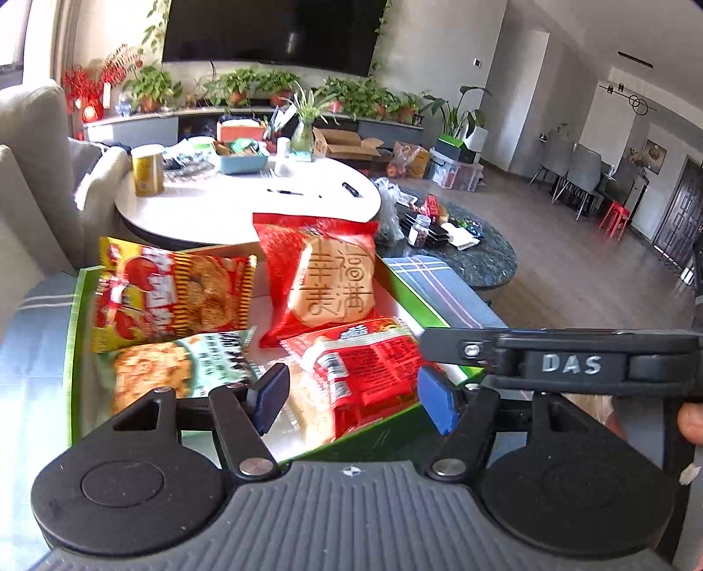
[INFO] red noodle packet in frame: Yes.
[INFO] the white round table at pixel (220, 207) observed depth: 0.69 m.
[INFO] measured depth of the point at (330, 338): 0.23 m.
[INFO] the point at (609, 309) minus the point at (559, 382) depth: 1.69 m.
